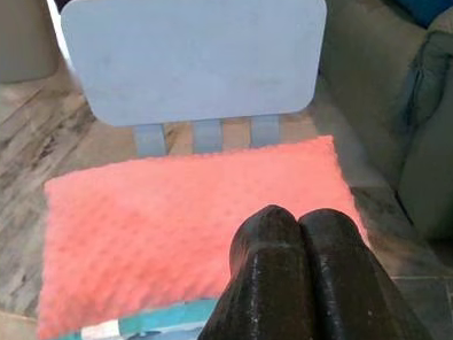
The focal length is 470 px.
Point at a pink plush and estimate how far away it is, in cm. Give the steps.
Position in the image: (141, 230)
Opposite edges: (45, 260), (344, 183)
Apparent size = √((344 − 45)² + (260 − 183)²) = 309 px
Actual size ≈ 40.4 cm
Distance = focal length × actual size / apparent size = 470 × 40.4 / 309 = 61.4 cm
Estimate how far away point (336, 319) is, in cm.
6.5
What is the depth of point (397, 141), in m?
1.067
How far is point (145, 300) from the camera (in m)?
0.566
